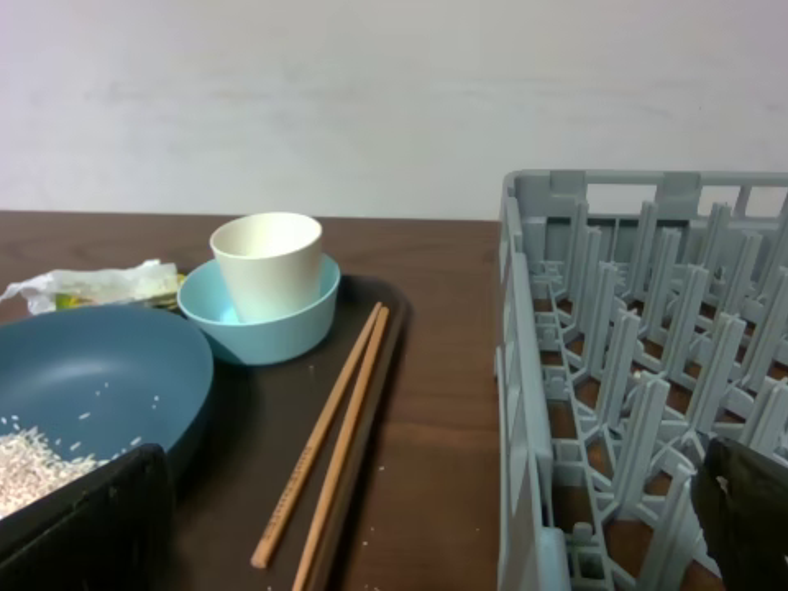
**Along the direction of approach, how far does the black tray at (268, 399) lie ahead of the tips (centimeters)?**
22.1

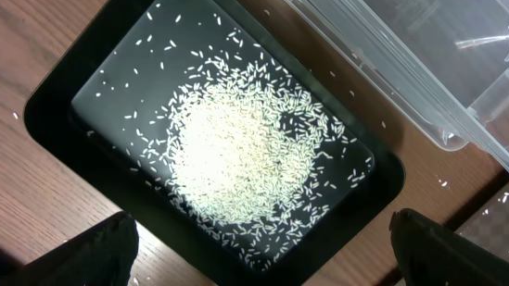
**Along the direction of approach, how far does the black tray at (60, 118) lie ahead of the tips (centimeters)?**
16.7

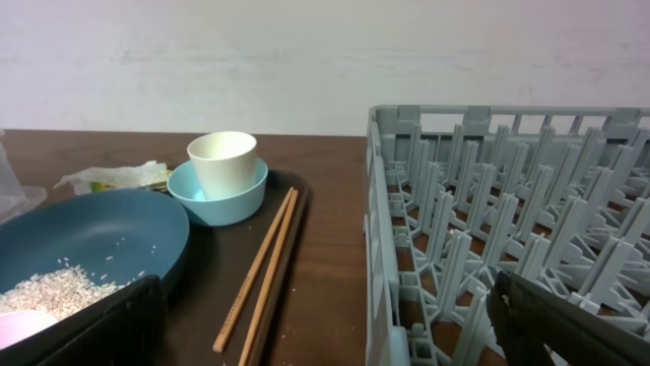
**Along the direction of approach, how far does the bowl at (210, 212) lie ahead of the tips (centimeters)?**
24.6

